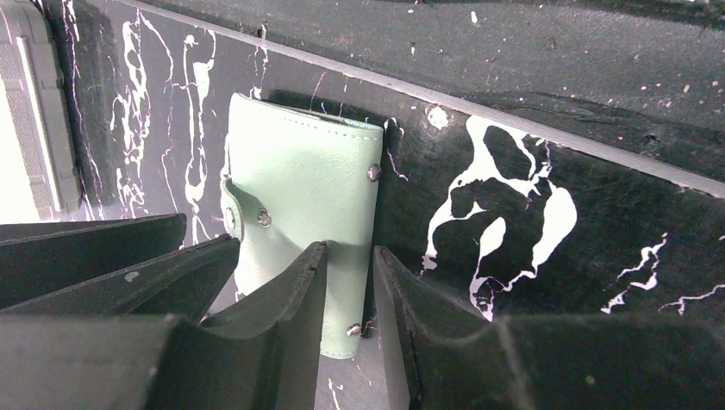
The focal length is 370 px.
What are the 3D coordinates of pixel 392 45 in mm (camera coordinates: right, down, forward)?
(11, -61, 142)

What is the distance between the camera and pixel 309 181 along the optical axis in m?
0.144

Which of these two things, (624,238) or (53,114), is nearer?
(624,238)

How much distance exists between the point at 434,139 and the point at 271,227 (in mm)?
84

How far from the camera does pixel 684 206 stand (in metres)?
0.089

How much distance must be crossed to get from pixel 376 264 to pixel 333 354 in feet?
0.206

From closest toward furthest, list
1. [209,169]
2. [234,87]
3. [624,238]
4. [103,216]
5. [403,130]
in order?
[624,238]
[403,130]
[234,87]
[209,169]
[103,216]

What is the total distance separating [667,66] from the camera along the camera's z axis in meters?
0.096

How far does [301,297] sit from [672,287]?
3.70 inches

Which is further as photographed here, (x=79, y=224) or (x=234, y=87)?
(x=234, y=87)

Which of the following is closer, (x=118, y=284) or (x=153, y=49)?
(x=118, y=284)

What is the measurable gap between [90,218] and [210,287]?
1.171 ft

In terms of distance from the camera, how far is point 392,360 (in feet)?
0.307

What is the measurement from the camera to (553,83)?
0.369 ft

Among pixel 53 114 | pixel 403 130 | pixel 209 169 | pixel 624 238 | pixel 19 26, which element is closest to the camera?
pixel 624 238

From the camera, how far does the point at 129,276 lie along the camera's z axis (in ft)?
0.355

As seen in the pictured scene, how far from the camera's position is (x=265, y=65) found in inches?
6.35

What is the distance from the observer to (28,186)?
34.5 centimetres

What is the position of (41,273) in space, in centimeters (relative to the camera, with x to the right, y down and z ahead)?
(-11.0, 2.3, 12.3)

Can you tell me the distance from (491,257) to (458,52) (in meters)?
0.070

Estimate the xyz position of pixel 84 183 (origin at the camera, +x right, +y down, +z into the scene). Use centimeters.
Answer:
(-28.4, -2.2, 37.2)

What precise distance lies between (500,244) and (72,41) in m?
0.348

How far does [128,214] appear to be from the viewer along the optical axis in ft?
1.052
